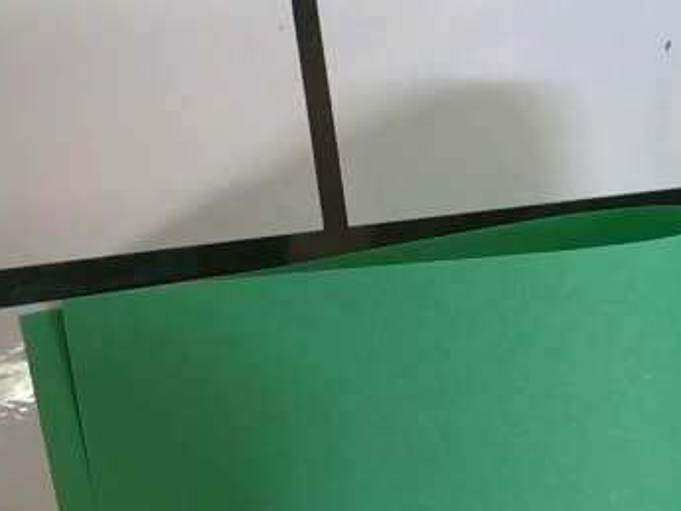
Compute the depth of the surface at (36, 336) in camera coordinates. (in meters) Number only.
0.080
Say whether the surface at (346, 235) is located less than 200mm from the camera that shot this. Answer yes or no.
yes
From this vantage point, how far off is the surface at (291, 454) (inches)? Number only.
3.6
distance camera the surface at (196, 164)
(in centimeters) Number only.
9.3
